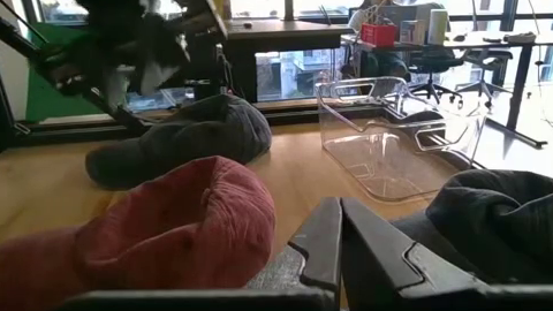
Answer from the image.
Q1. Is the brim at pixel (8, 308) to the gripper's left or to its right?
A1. Left.

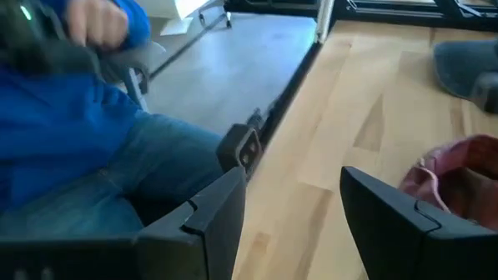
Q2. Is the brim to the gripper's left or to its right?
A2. Right.

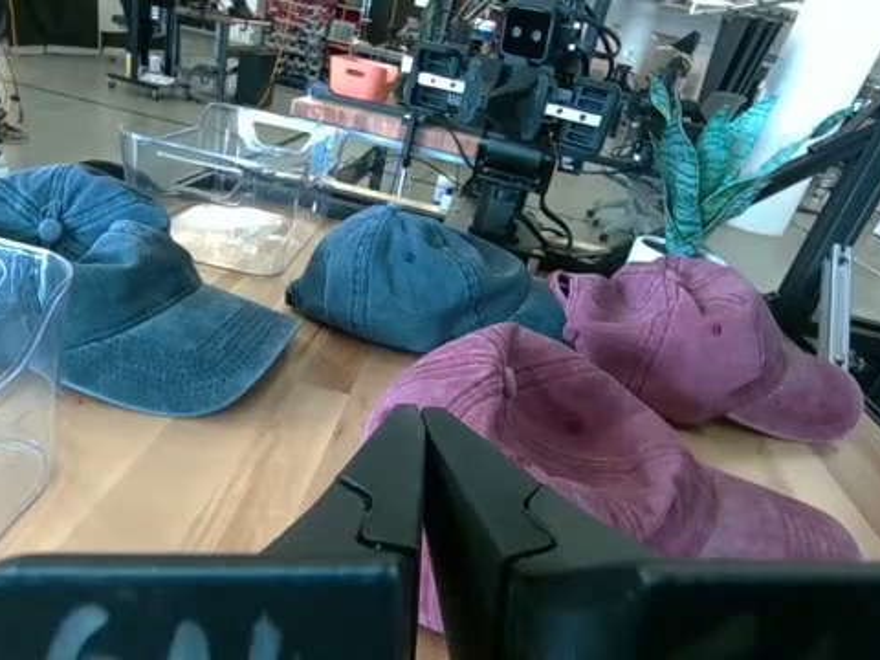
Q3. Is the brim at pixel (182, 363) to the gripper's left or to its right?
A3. Left.

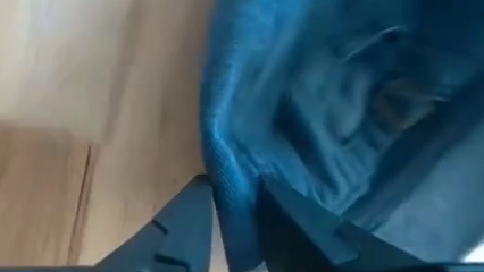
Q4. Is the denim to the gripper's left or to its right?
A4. Right.

